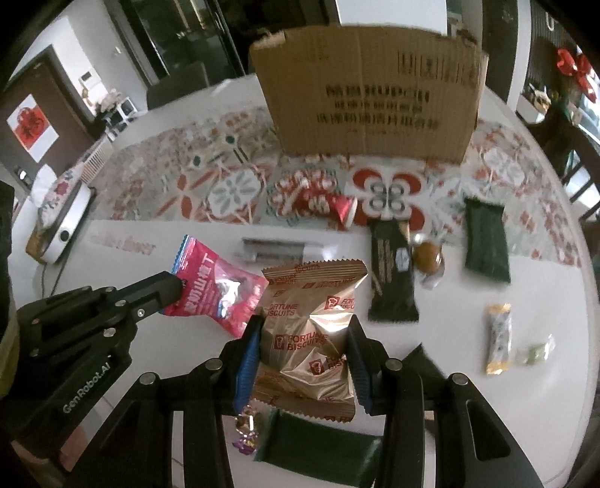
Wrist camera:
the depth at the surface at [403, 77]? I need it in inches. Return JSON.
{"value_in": 6}
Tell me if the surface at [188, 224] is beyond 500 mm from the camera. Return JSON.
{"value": false}
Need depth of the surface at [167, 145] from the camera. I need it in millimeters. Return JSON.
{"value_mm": 408}
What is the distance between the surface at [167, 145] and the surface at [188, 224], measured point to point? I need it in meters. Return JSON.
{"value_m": 0.30}
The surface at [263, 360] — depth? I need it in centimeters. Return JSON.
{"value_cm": 10}
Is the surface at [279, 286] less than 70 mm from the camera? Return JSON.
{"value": false}
